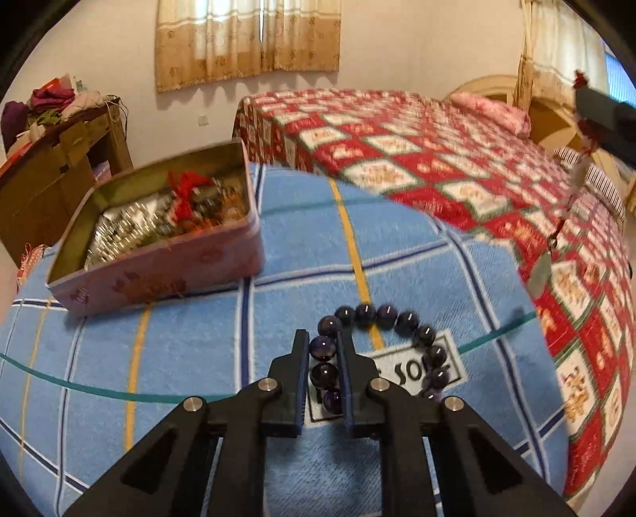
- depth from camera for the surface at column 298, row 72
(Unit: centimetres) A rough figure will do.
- 155 cm
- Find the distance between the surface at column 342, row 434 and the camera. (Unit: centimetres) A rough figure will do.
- 10 cm
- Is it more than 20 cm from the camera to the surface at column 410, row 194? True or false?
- true
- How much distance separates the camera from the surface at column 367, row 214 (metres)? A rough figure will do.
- 0.21 m
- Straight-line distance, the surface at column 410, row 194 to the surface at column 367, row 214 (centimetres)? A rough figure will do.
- 11 cm
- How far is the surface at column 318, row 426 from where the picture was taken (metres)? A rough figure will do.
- 0.11 m
